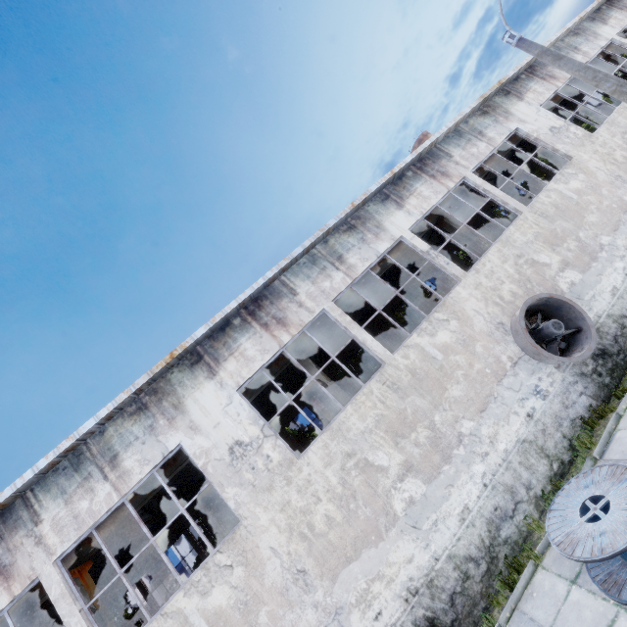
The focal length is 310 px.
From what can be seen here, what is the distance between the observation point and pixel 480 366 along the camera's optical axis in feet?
31.3

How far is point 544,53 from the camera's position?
332 inches

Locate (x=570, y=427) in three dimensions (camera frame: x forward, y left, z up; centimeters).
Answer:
(887, -727, -323)

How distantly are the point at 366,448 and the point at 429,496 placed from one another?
6.35 ft

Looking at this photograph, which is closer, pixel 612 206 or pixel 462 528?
pixel 462 528

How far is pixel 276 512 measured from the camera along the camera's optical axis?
7988 millimetres

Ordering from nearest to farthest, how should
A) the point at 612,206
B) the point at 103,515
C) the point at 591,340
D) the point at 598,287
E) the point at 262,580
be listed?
the point at 262,580
the point at 103,515
the point at 591,340
the point at 598,287
the point at 612,206

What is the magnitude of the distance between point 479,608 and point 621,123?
19.4 metres

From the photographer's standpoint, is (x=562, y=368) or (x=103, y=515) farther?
(x=562, y=368)

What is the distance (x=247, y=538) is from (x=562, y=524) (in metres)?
6.87

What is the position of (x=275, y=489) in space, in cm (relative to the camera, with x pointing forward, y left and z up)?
(820, 99, -460)

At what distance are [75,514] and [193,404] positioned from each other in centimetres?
373

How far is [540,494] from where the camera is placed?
26.9 feet

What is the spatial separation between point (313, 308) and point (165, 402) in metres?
5.23

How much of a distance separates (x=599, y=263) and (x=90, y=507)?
17.4 metres

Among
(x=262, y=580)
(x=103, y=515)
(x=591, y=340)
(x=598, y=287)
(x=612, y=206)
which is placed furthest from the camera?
(x=612, y=206)

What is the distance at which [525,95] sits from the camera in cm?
1465

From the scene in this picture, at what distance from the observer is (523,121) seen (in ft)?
45.7

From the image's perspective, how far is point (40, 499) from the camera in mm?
8047

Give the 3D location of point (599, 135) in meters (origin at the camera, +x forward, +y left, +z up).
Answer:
(13.62, -12.41, 7.73)

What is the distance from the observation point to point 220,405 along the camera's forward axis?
9.02 meters

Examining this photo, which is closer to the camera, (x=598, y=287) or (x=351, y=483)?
(x=351, y=483)

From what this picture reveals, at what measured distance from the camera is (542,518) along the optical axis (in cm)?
798
